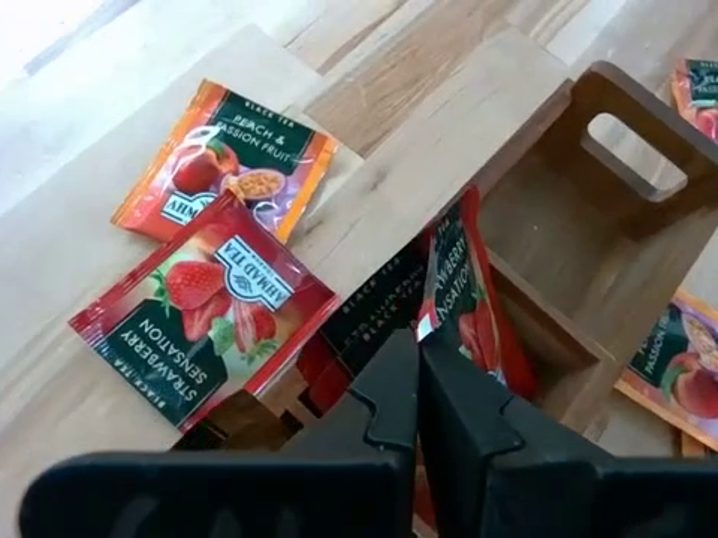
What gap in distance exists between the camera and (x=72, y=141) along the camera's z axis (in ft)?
0.68

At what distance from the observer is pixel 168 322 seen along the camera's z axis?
181 millimetres

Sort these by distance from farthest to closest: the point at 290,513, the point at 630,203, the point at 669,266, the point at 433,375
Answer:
the point at 630,203, the point at 669,266, the point at 433,375, the point at 290,513

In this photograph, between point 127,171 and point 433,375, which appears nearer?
point 433,375

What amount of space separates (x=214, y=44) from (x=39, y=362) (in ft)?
0.52

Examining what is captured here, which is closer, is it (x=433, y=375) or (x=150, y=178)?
(x=433, y=375)

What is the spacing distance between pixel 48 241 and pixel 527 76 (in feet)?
0.76

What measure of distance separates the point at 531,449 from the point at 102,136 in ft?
0.71

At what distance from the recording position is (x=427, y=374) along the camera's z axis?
0.281 ft

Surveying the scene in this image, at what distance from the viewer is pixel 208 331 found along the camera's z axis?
0.18 m

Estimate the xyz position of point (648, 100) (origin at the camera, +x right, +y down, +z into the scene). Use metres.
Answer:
(0.104, -0.061, 0.169)

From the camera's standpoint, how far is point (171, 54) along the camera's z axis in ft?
0.75

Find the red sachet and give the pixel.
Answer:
[453,305]

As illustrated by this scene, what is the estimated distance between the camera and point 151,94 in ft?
0.72

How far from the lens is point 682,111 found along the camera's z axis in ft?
0.80

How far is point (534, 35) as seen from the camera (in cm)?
25.5

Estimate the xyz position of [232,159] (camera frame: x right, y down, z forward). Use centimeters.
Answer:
(-5.3, -4.6, 20.7)

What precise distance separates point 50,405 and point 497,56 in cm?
25.2
